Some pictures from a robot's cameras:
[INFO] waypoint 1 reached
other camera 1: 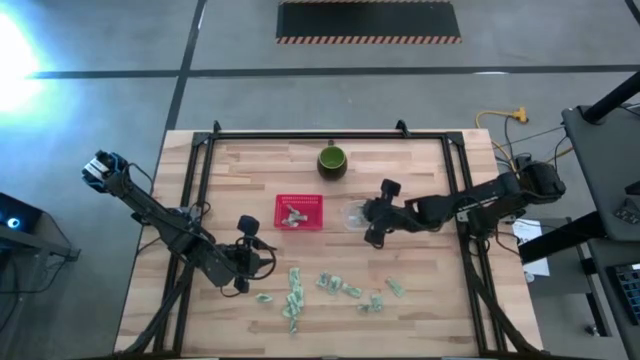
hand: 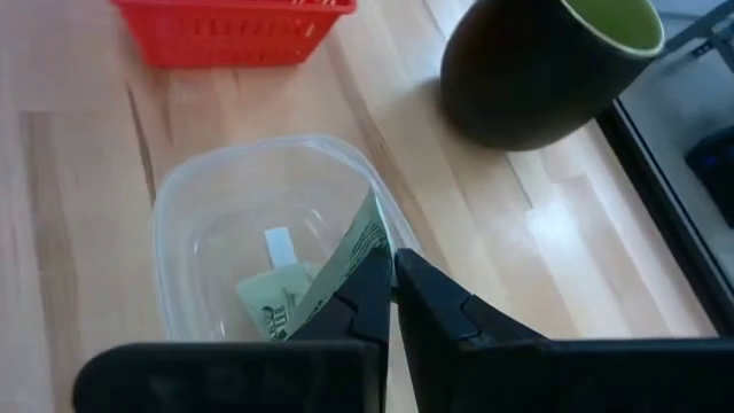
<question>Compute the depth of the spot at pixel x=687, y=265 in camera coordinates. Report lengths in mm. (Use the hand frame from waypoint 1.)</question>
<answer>Approximately 298 mm.</answer>
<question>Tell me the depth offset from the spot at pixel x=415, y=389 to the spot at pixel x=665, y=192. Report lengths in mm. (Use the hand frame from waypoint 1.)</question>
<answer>220 mm behind.</answer>
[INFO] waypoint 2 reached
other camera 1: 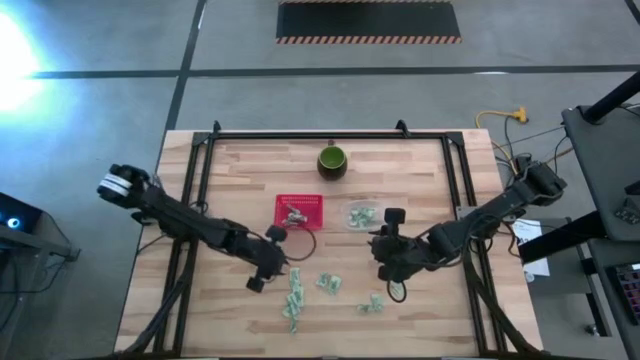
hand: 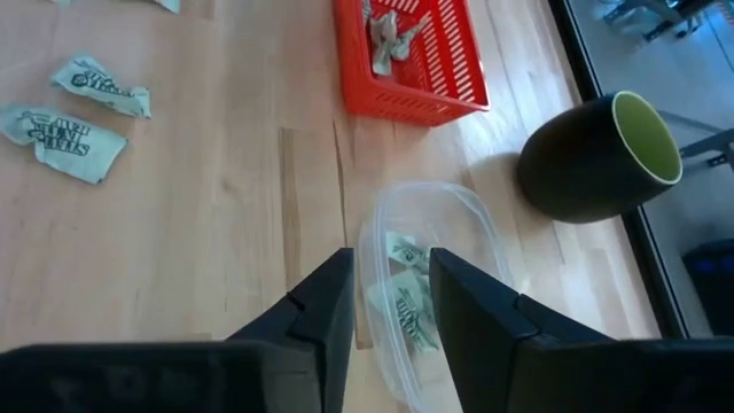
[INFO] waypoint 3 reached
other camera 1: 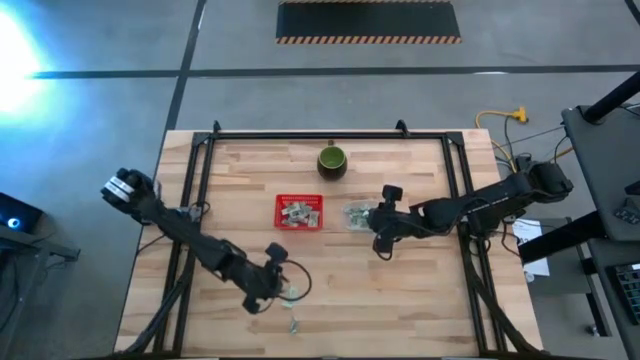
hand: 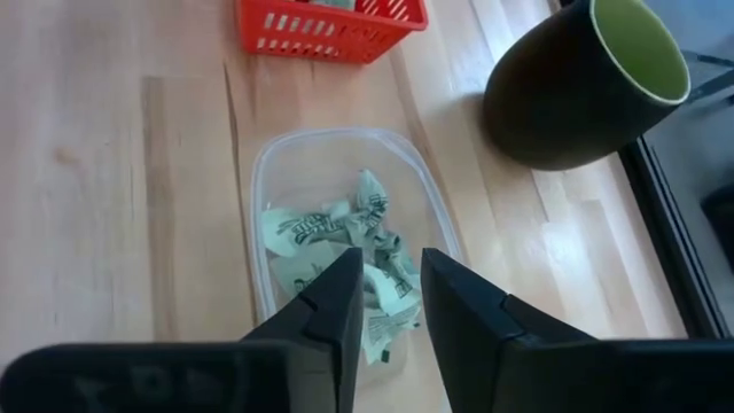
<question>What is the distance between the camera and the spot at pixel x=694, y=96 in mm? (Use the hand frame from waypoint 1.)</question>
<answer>Somewhere near 2353 mm.</answer>
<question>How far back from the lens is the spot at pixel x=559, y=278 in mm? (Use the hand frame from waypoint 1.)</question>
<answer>The depth is 249 mm.</answer>
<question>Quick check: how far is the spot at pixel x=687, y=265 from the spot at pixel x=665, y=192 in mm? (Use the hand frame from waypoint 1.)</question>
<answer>Looks like 61 mm.</answer>
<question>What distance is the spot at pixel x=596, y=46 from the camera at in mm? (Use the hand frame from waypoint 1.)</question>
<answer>Roughly 174 mm.</answer>
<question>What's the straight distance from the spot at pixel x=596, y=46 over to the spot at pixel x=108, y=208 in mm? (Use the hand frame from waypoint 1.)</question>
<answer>It comes to 235 mm.</answer>
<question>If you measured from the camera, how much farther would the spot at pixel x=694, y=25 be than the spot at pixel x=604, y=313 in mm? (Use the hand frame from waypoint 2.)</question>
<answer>3208 mm farther.</answer>
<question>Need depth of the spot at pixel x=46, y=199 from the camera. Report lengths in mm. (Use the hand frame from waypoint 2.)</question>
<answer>Estimated at 189 mm.</answer>
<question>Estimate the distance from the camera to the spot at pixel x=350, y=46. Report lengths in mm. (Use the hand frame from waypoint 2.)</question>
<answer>Close to 281 mm.</answer>
